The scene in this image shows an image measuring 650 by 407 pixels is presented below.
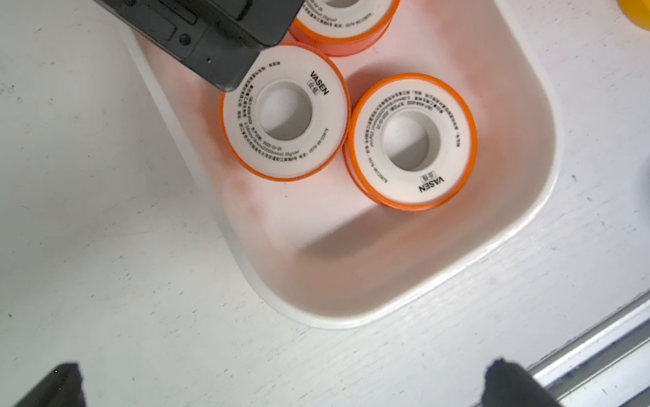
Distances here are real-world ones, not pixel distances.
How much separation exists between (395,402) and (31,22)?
0.989 feet

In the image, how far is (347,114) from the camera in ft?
0.805

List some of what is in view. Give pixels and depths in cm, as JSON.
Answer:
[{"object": "white storage box", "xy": [360, 316], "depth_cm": 21.6}]

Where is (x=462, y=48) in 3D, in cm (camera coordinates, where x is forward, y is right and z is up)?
(25.6, 7.8, 8.3)

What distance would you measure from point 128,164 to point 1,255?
0.089 meters

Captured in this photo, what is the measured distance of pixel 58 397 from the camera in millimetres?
89

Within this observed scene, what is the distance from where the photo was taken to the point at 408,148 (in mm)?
269

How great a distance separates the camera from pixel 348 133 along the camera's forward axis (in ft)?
0.814

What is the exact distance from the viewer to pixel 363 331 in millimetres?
284

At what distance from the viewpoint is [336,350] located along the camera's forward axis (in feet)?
0.932

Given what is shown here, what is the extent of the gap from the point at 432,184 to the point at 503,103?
0.183 ft

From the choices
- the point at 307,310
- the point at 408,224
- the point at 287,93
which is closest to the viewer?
the point at 307,310

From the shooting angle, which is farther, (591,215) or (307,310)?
(591,215)

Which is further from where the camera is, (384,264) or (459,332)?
(459,332)

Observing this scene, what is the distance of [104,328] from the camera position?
276mm

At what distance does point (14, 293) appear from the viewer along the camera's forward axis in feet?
0.892

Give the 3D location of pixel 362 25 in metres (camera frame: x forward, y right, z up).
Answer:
(0.241, 0.020, 0.091)

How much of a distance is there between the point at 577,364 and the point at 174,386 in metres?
0.233
